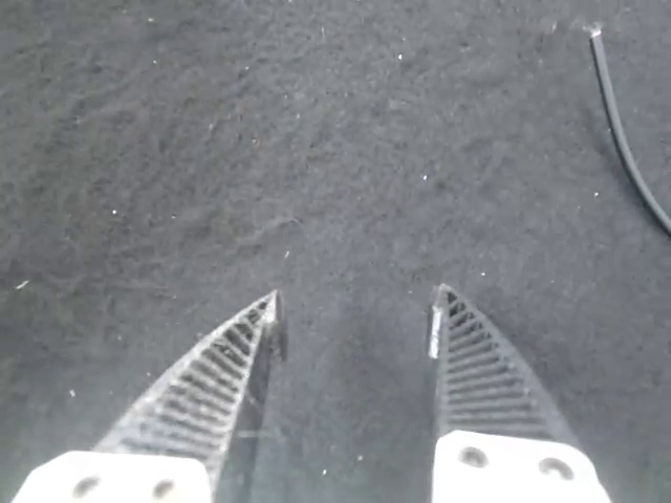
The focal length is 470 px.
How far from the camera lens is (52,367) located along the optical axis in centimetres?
14.8

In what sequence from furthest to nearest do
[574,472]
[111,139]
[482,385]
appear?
[111,139], [482,385], [574,472]

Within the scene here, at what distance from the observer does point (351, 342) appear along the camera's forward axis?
15.0 centimetres

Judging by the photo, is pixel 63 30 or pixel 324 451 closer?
pixel 324 451

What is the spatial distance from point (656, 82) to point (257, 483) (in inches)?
7.52

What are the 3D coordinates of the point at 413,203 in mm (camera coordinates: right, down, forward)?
(28, -13, 159)

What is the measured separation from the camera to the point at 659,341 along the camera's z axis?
15.1cm

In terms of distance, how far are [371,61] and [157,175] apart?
0.085m

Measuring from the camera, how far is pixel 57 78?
167 millimetres

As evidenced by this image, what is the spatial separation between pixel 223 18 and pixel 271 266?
0.093 m

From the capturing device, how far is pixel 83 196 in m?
0.159

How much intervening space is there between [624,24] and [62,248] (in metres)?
0.213

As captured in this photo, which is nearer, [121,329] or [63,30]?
[121,329]

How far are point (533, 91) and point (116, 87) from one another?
0.146m

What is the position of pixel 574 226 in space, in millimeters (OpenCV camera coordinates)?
(81, -6, 158)

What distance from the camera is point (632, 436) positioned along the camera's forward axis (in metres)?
0.144

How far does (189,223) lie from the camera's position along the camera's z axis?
15.8 cm

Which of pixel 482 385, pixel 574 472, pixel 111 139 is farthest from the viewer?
pixel 111 139

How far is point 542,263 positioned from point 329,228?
0.231 feet

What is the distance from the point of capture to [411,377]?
0.148 metres

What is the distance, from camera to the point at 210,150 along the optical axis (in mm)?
163

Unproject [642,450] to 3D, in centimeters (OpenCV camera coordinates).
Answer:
(9.5, 6.2, 14.3)
